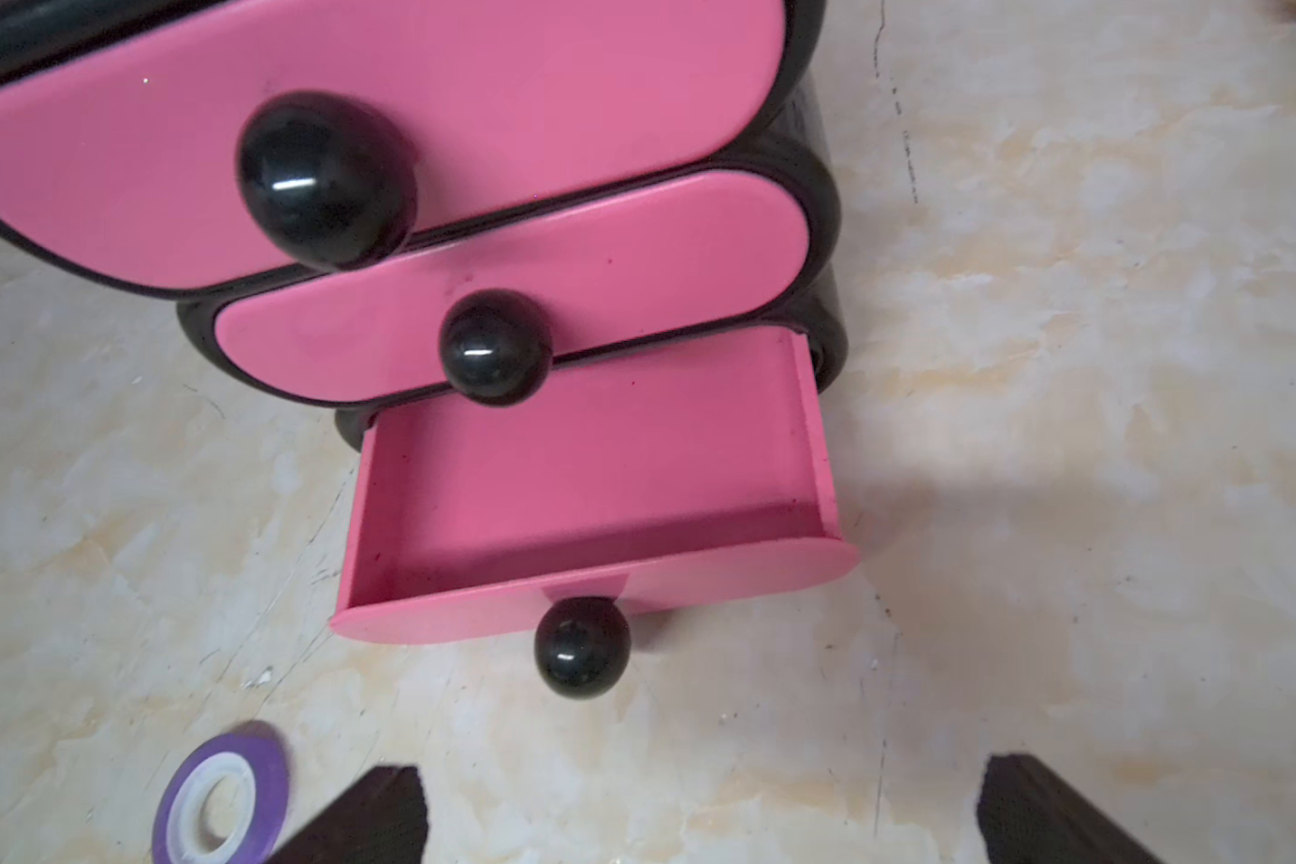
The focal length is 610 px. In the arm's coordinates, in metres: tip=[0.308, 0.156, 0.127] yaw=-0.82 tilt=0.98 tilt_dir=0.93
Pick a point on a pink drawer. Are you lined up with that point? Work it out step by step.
Pink drawer: pixel (644, 488)
Going straight down, the gripper lands at: (787, 812)
Error right in the picture ≈ -0.045 m
Error up in the picture ≈ 0.102 m
Picture right, in the arm's axes = (cos(yaw), sin(yaw)) = (cos(-0.82), sin(-0.82)) = (0.682, -0.731)
Picture up, in the arm's axes = (-sin(yaw), cos(yaw)) = (0.731, 0.682)
Move = error right * picture right + error up * picture up = -0.045 * (0.682, -0.731) + 0.102 * (0.731, 0.682) = (0.044, 0.102) m
New position = tip + move = (0.308, 0.156) + (0.044, 0.102) = (0.352, 0.258) m
Distance to move = sqrt(0.044^2 + 0.102^2) = 0.111 m
Lined up (within 0.02 m)? 0.111 >= 0.02, so no
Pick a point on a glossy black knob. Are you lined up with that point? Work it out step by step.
Glossy black knob: pixel (493, 345)
Going straight down, the gripper lands at: (787, 812)
Error right in the picture ≈ -0.062 m
Error up in the picture ≈ 0.104 m
Picture right, in the arm's axes = (cos(yaw), sin(yaw)) = (cos(-0.82), sin(-0.82)) = (0.682, -0.731)
Picture up, in the arm's axes = (-sin(yaw), cos(yaw)) = (0.731, 0.682)
Move = error right * picture right + error up * picture up = -0.062 * (0.682, -0.731) + 0.104 * (0.731, 0.682) = (0.034, 0.116) m
New position = tip + move = (0.308, 0.156) + (0.034, 0.116) = (0.342, 0.272) m
Distance to move = sqrt(0.034^2 + 0.116^2) = 0.121 m
Lined up (within 0.02 m)? 0.121 >= 0.02, so no
